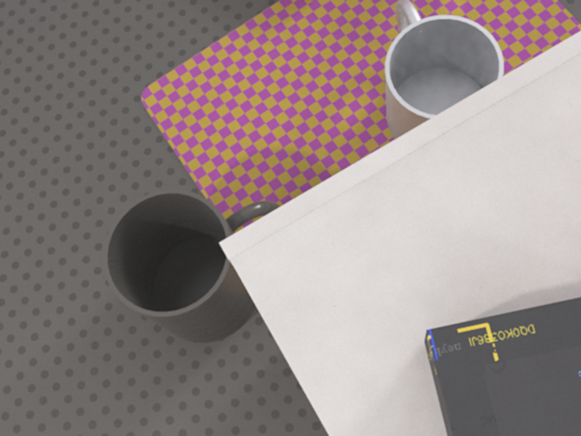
Find the depth of the mug at pixel (435, 66). 0.62 meters
How far off is the point at (145, 275) from whoever took this picture? 0.58 meters
The point at (360, 157) and the point at (562, 195): which one is nearer to the camera? The point at (562, 195)
Is the separation between the point at (496, 105) and the camera under 0.1 meters? Answer yes or no. No
Depth to the point at (243, 289), please. 0.54 meters
Give me the depth of the point at (228, 273). 0.50 meters
What distance separates the point at (360, 157) from the point at (405, 108)? 0.08 meters
